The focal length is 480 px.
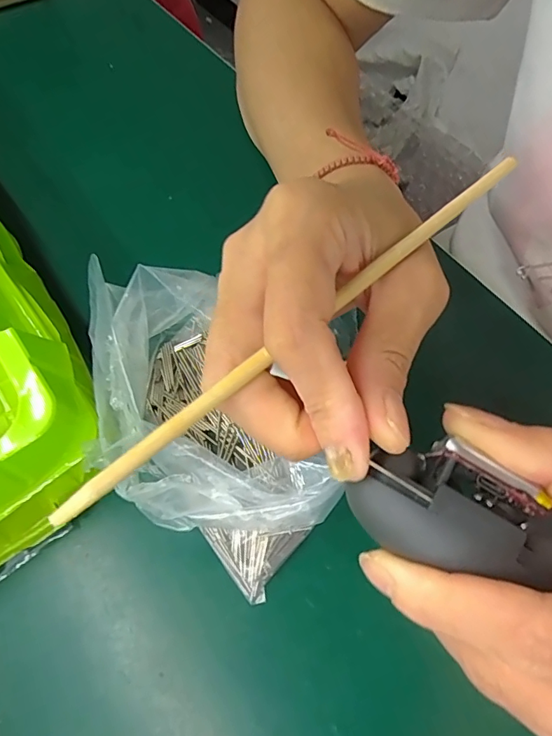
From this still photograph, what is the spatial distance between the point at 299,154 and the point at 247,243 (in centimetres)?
10.6

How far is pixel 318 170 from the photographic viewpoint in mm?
213

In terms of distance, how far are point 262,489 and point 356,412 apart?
6.9cm

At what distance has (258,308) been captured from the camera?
14.3 centimetres

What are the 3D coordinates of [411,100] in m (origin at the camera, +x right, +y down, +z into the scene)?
(0.266, -0.527, 0.934)

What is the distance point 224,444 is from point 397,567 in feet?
0.353

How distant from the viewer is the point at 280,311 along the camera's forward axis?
0.408ft

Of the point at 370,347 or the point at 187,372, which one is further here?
the point at 187,372

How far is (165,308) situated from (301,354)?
121 mm

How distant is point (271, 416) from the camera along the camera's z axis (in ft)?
0.441

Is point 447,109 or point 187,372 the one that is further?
point 447,109

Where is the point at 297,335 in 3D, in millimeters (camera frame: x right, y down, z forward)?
(5, -8, 121)

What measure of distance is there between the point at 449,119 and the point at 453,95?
1.70 inches

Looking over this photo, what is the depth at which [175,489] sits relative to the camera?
0.582 feet

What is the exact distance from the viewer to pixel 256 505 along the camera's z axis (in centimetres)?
17.9

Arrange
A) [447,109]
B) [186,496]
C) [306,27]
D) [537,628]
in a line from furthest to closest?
[447,109] → [306,27] → [186,496] → [537,628]

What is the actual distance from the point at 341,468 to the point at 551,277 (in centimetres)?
21.5

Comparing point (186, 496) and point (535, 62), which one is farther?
point (535, 62)

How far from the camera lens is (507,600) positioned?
0.113m

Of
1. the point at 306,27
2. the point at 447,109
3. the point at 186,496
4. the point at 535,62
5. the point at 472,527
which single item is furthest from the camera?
the point at 447,109

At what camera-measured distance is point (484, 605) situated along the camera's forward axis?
113mm

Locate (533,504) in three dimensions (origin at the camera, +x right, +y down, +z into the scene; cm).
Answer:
(7.3, 3.9, 13.4)

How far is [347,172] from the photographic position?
208mm
